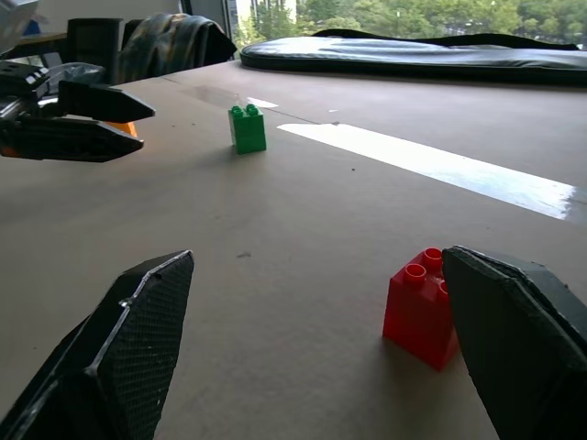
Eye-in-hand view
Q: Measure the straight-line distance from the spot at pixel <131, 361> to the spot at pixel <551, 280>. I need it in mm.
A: 82 mm.
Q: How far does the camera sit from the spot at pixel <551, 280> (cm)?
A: 7.1 cm.
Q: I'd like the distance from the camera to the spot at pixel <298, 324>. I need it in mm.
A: 189 mm.
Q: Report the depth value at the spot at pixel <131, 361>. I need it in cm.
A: 6.5 cm.
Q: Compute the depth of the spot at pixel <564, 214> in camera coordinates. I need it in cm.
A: 25.3 cm.
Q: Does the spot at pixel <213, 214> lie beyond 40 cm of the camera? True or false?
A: False.
